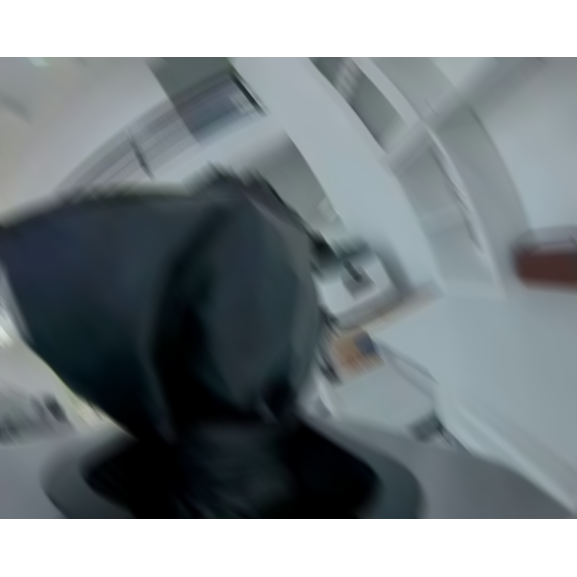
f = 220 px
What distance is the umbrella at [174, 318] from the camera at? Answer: 0.2 ft
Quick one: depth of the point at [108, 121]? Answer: 6.4 ft
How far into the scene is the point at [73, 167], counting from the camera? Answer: 6.4 ft
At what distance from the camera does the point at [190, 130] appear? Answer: 7.1 ft
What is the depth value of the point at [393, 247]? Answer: 4.9 ft
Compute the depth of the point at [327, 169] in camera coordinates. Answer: 5.9 ft
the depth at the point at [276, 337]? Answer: 0.3 ft
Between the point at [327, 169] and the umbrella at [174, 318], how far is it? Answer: 6.6 ft
